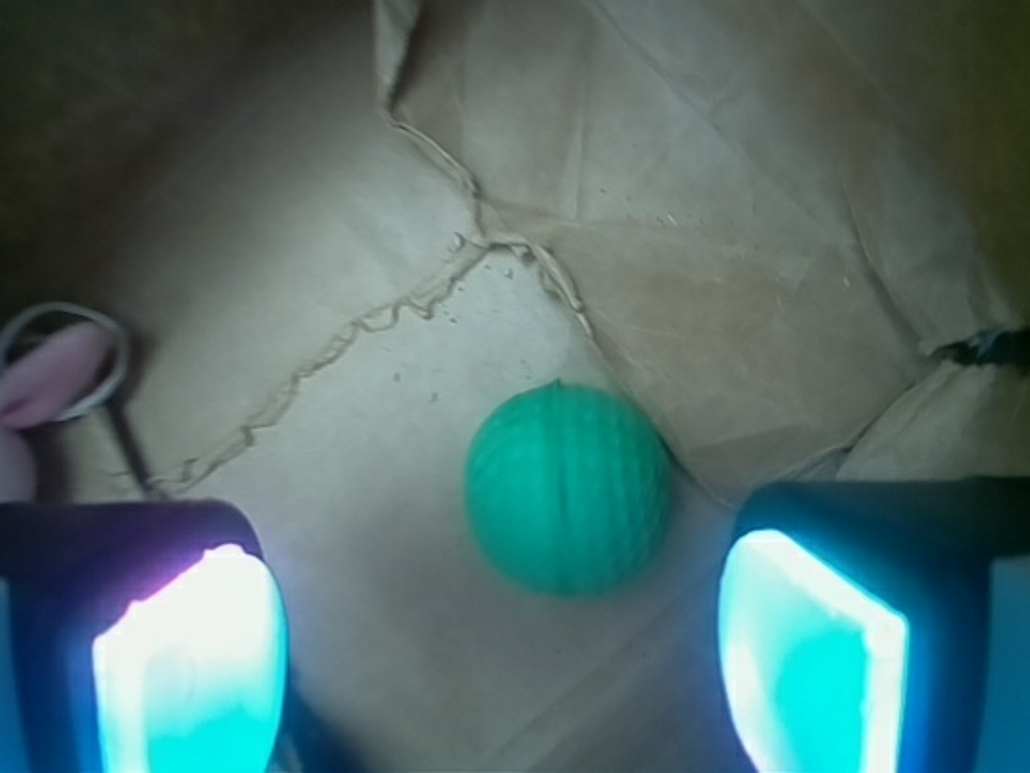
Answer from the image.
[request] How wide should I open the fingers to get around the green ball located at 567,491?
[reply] 4.3cm
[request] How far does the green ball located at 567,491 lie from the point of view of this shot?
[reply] 12.4cm
